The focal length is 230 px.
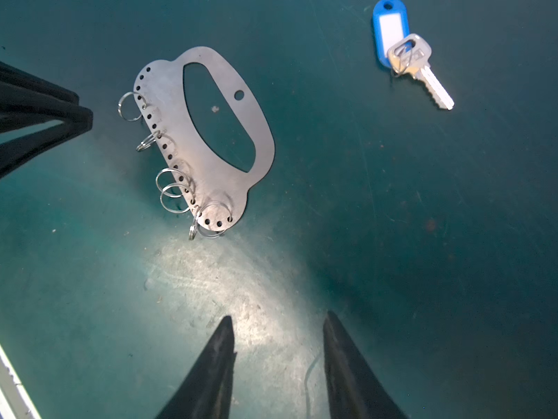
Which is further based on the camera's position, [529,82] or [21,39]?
[21,39]

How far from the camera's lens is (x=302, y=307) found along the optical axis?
158 mm

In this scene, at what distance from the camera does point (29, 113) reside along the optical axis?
4.48 inches

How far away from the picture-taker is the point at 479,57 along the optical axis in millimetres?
147

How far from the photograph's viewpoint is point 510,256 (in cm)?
13.7

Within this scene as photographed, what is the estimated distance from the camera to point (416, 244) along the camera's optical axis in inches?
5.79

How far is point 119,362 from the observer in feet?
0.59

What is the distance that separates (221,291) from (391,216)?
12.4 cm

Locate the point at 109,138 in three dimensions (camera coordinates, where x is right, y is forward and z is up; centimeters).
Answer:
(-14.8, 19.8, 5.9)

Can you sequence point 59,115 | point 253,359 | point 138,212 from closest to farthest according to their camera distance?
point 59,115
point 253,359
point 138,212

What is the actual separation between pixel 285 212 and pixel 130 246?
0.13 m

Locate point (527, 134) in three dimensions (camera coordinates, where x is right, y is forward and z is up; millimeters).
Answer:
(147, 139, 42)

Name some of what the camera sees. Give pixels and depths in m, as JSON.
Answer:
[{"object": "blue tag", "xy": [391, 29], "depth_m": 0.156}]

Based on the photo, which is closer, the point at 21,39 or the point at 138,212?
the point at 138,212

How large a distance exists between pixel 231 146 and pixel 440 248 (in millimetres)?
152

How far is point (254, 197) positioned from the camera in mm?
169

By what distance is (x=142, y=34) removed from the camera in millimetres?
200

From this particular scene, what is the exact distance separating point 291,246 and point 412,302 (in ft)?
0.26
